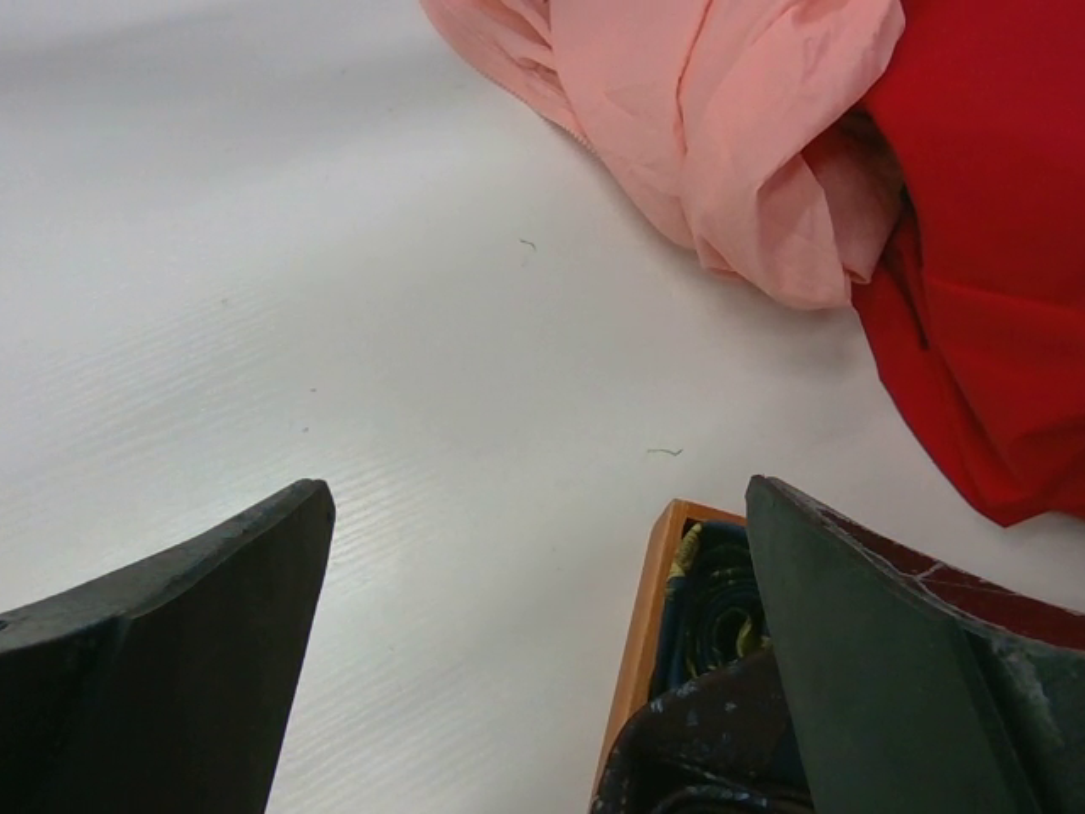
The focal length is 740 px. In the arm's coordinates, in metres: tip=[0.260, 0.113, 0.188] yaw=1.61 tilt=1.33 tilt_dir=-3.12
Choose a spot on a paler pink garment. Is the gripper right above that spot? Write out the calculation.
Paler pink garment: at (704, 89)
Spot straight below the gripper: (508, 630)
Offset right in the image ≈ 0.076 m
Offset up in the image ≈ 0.213 m
Image right, in the arm's axes = (cos(yaw), sin(yaw)) = (cos(1.61), sin(1.61)) = (-0.039, 0.999)
Image up, in the arm's axes = (-sin(yaw), cos(yaw)) = (-0.999, -0.039)
Move = offset right × image right + offset up × image up = 0.076 × (-0.039, 0.999) + 0.213 × (-0.999, -0.039) = (-0.216, 0.068) m
Goal = tip + move = (0.260, 0.113) + (-0.216, 0.068) = (0.044, 0.181) m
Distance to move = √((-0.216)² + 0.068²) = 0.226 m
Lined up (within 0.02 m)? 0.226 ≥ 0.02, so no
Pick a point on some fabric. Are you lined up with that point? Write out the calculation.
Fabric: at (1063, 301)
Spot straight below the gripper: (508, 630)
Offset right in the image ≈ 0.198 m
Offset up in the image ≈ 0.102 m
Image right, in the arm's axes = (cos(yaw), sin(yaw)) = (cos(1.61), sin(1.61)) = (-0.039, 0.999)
Image up, in the arm's axes = (-sin(yaw), cos(yaw)) = (-0.999, -0.039)
Move = offset right × image right + offset up × image up = 0.198 × (-0.039, 0.999) + 0.102 × (-0.999, -0.039) = (-0.110, 0.194) m
Goal = tip + move = (0.260, 0.113) + (-0.110, 0.194) = (0.150, 0.307) m
Distance to move = √((-0.110)² + 0.194²) = 0.223 m
Lined up (within 0.02 m)? 0.223 ≥ 0.02, so no
